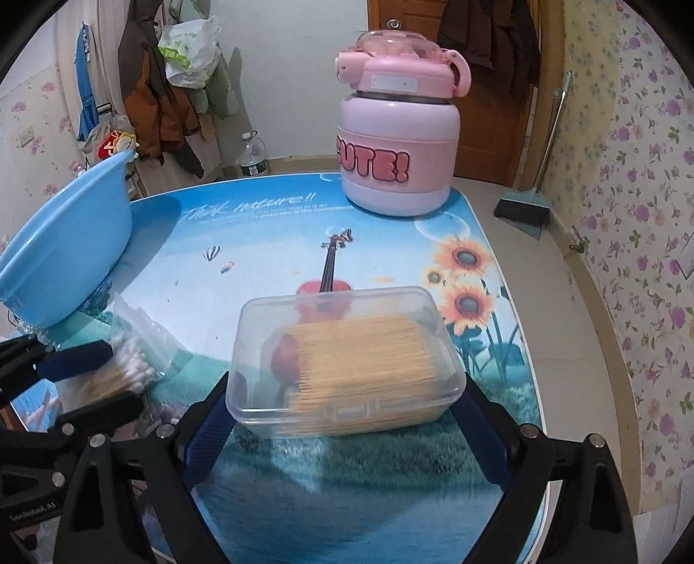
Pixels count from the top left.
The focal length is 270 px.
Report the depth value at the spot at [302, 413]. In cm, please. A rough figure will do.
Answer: The camera is 9 cm from the spot at [302, 413].
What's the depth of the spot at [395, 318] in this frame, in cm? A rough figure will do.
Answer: I'd say 13 cm.
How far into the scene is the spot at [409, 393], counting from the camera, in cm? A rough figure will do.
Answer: Close to 10 cm.
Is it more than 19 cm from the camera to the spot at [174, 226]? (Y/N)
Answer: Y
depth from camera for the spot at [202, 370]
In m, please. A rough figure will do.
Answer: I'd estimate 0.13 m.
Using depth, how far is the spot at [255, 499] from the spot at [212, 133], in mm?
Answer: It's about 1823 mm.
